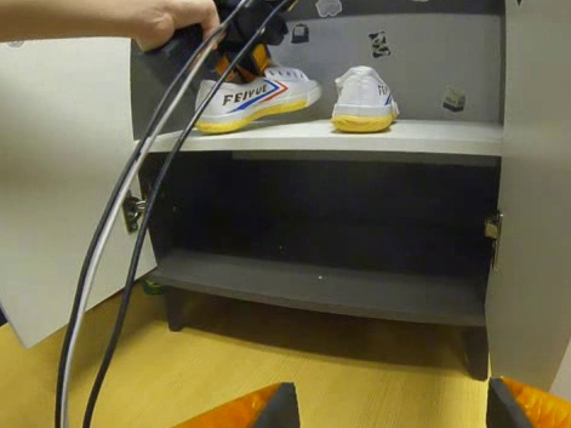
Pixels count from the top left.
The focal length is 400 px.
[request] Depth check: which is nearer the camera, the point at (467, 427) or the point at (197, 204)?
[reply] Closer: the point at (467, 427)
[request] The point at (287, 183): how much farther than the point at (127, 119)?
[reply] 23.0 centimetres, approximately.
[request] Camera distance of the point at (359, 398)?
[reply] Maybe 41.9 centimetres.
